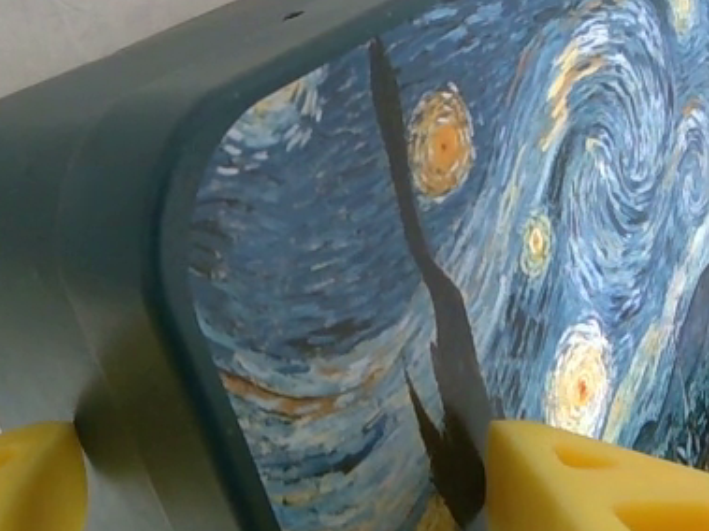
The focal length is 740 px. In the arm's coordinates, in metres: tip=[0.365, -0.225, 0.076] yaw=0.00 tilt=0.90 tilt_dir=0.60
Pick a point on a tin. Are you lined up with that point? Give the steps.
Tin: pixel (305, 294)
Where the gripper would land, going straight down: (281, 461)
Error right in the image ≈ -0.016 m (as if seen from straight overhead; perspective puts the point's pixel right of the landing spot)
Error up in the image ≈ 0.024 m
Image right, in the arm's axes = (cos(yaw), sin(yaw)) = (cos(0.00), sin(0.00)) = (1.000, 0.000)
Image up, in the arm's axes = (-sin(yaw), cos(yaw)) = (0.000, 1.000)
Move = error right × image right + error up × image up = -0.016 × (1.000, 0.000) + 0.024 × (0.000, 1.000) = (-0.016, 0.024) m
New position = tip + move = (0.365, -0.225) + (-0.016, 0.024) = (0.349, -0.201) m
Distance to move = √((-0.016)² + 0.024²) = 0.029 m
Lined up (within 0.02 m)? 0.029 ≥ 0.02, so no
